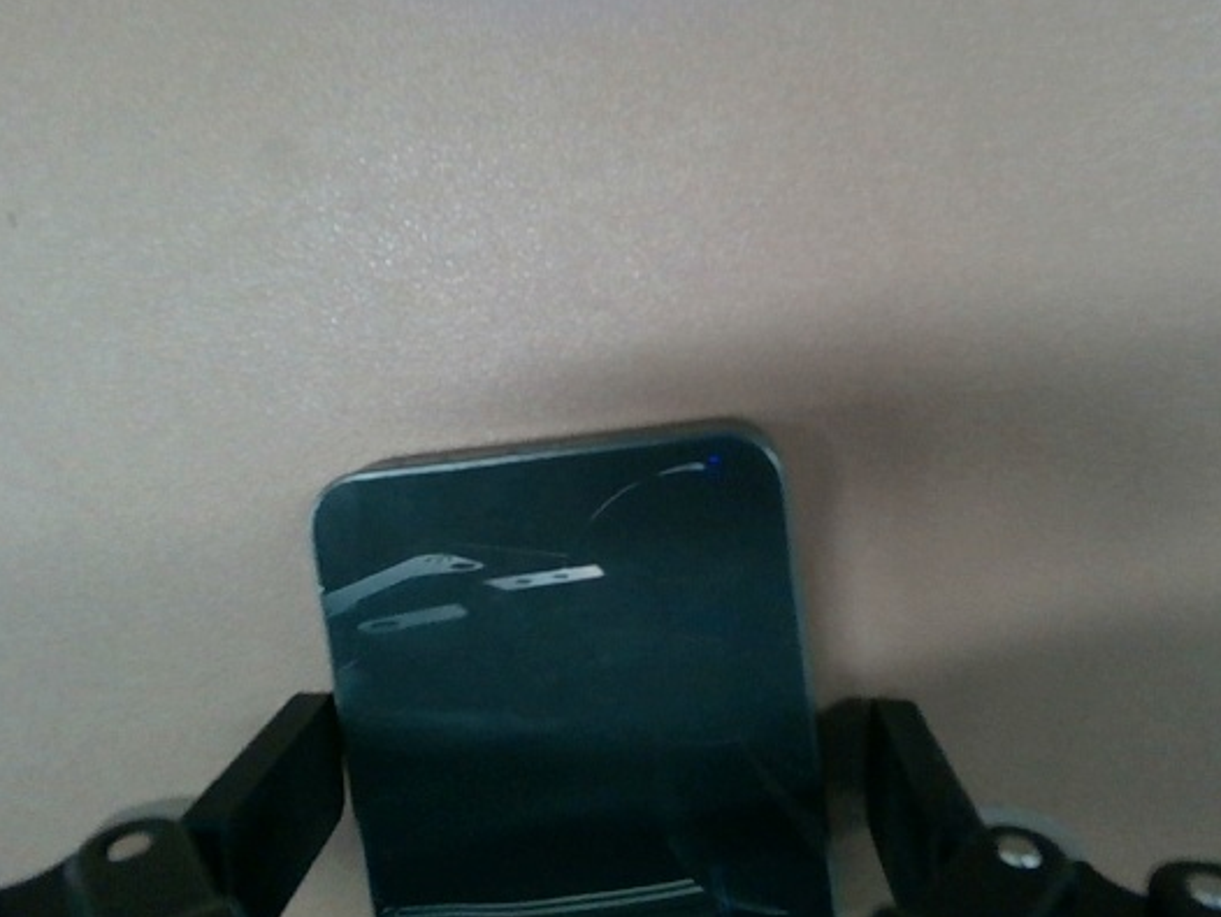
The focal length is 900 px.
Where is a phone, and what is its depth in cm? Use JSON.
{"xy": [576, 709], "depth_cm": 13.8}
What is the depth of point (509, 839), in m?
0.139
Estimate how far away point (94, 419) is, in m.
0.157
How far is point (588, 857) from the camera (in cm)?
13.9
